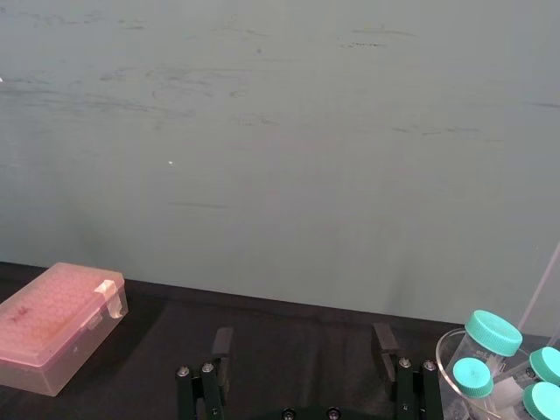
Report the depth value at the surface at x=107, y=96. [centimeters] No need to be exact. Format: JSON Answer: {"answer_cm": 63}
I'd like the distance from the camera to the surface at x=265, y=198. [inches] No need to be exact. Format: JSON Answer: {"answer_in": 26}
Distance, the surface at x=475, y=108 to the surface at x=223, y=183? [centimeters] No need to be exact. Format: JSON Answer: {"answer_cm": 45}
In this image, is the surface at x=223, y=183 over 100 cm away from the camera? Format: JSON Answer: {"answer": false}
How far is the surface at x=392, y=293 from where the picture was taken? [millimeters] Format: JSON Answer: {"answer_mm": 734}
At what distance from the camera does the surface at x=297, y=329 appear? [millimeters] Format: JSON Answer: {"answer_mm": 384}
